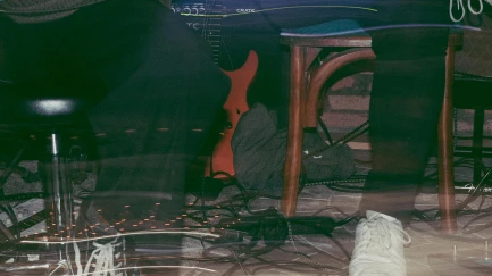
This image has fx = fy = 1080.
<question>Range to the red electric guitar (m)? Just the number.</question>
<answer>2.94</answer>
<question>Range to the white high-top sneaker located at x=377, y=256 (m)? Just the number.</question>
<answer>2.10</answer>
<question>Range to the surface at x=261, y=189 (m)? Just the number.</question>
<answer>2.81</answer>
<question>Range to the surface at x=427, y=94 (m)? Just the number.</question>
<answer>2.17</answer>
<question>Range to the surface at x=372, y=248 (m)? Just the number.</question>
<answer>2.11</answer>
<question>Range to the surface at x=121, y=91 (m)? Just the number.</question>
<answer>1.86</answer>
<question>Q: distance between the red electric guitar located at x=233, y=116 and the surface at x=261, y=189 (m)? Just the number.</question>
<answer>0.25</answer>
